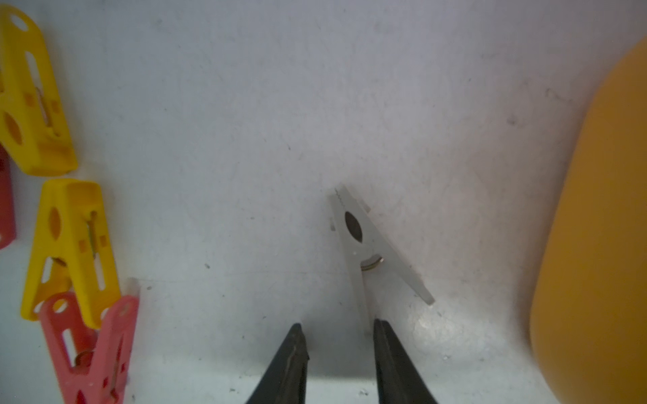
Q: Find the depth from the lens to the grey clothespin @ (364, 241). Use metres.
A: Approximately 0.090 metres.
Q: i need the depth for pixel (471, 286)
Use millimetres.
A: Approximately 91 millimetres.
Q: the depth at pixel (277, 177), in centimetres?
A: Approximately 8.9 centimetres.
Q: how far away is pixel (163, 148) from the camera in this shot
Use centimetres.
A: Approximately 8.9 centimetres.
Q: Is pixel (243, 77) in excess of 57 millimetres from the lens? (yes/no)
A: Yes.
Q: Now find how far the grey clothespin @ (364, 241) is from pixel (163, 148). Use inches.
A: Approximately 3.4 inches.
